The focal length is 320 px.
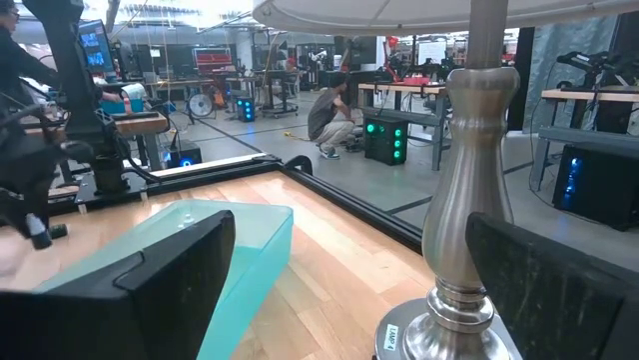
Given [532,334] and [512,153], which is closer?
[532,334]

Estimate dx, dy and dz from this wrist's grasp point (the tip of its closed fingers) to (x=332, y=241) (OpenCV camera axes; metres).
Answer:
(0.009, 0.073, 0.384)

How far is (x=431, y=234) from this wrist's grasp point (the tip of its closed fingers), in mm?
131

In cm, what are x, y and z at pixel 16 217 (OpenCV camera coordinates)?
(-37.0, 4.4, 39.0)

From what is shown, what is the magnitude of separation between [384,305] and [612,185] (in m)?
2.816

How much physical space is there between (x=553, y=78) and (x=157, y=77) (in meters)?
4.775

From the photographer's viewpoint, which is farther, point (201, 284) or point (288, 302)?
point (288, 302)

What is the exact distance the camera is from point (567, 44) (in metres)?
3.416

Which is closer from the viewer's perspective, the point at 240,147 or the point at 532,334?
the point at 532,334

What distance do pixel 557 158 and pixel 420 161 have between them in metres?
1.424

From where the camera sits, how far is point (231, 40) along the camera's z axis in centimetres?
503.5

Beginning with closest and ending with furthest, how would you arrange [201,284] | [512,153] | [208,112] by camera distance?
[201,284], [512,153], [208,112]

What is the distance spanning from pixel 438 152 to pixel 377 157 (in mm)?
708

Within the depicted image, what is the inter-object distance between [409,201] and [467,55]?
272.1 cm

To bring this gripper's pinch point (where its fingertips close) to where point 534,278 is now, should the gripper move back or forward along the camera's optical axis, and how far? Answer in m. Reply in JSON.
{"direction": "back", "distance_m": 0.034}

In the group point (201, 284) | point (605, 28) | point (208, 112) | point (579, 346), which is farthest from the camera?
point (208, 112)

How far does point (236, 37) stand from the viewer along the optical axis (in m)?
5.050

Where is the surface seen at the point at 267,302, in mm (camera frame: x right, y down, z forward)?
(-60, 138, 369)

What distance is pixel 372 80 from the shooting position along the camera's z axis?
13.656 ft

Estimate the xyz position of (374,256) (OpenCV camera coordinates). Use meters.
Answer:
(0.077, 0.104, 0.450)

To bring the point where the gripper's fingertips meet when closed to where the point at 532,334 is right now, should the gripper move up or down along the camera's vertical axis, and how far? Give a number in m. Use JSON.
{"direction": "down", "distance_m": 0.018}

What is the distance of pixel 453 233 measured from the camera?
20.9 centimetres

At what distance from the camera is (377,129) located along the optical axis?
3.876 metres

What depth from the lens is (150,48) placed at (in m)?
4.372

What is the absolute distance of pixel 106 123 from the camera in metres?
0.613

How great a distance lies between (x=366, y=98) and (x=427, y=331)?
4.462 metres

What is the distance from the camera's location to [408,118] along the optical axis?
147.09 inches
